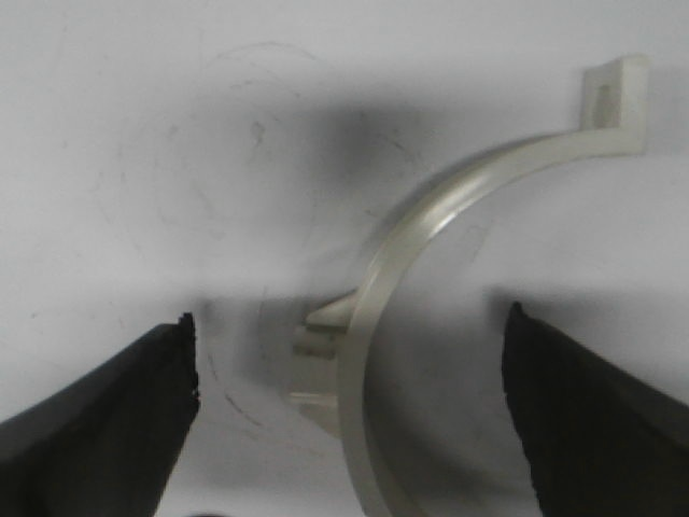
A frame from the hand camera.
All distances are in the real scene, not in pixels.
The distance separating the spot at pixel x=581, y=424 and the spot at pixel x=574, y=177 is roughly 69 millimetres.
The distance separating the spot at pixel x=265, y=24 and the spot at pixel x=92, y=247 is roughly 74 millimetres.
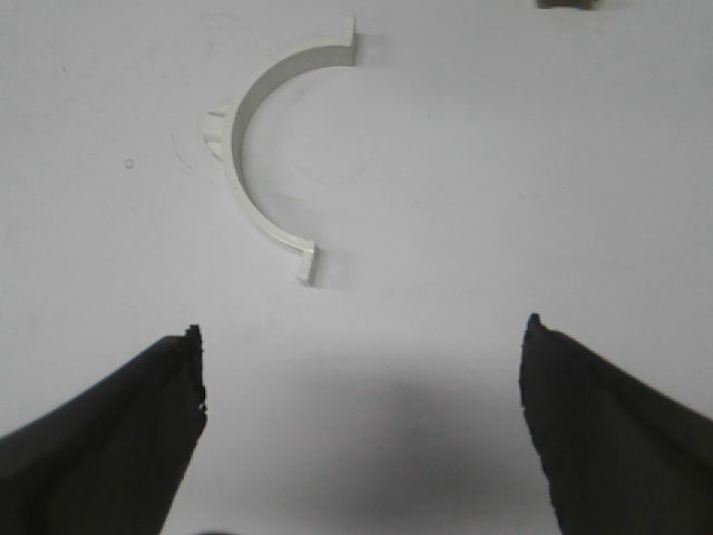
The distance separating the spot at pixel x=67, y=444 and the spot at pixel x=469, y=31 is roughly 314 millimetres.
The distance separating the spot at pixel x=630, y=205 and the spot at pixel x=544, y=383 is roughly 222 millimetres.
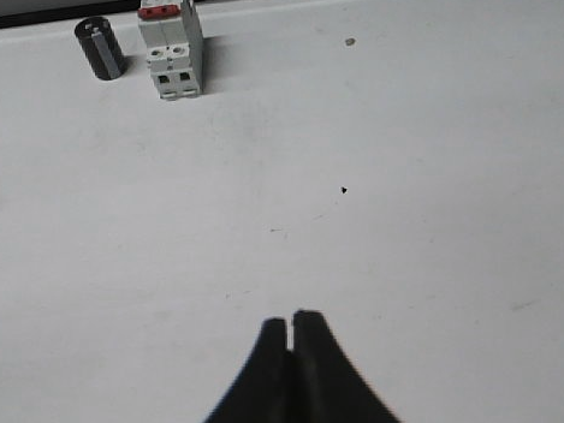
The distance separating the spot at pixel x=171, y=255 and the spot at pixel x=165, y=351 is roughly 70 millimetres.
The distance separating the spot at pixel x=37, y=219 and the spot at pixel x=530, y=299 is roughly 340 millimetres.
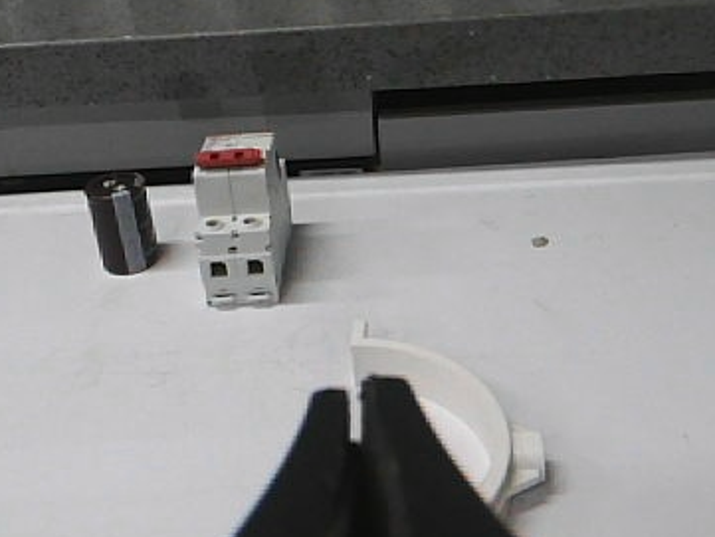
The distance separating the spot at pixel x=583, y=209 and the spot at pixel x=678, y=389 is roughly 152 millimetres.
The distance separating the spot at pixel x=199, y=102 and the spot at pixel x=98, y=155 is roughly 77 millimetres.
